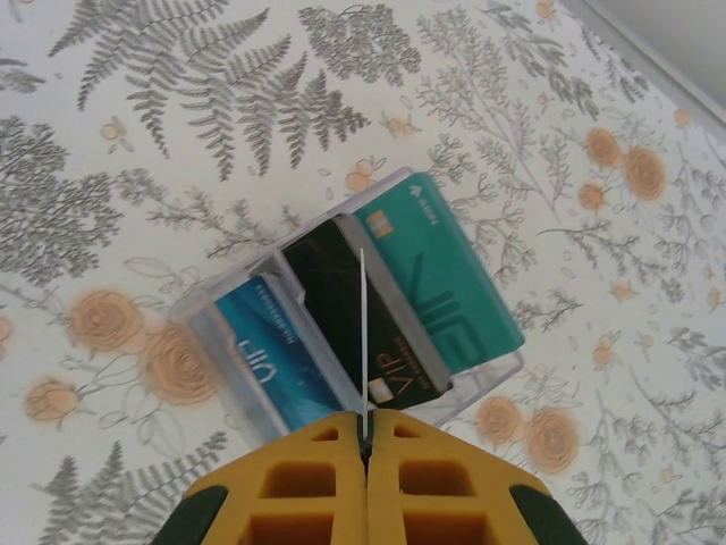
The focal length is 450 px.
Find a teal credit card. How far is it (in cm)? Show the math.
Position in the image: (416, 235)
Endpoints: (389, 190), (493, 359)
Span in pixels = √((493 - 389)² + (359 - 190)²) = 198 px
True span ≈ 8.6 cm
Depth = focal length · true span / span in pixels = 450 · 8.6 / 198 = 19.5 cm
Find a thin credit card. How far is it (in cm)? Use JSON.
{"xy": [270, 346], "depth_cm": 18.6}
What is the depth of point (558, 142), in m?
0.302
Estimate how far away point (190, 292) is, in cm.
21.7
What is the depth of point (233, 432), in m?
0.216
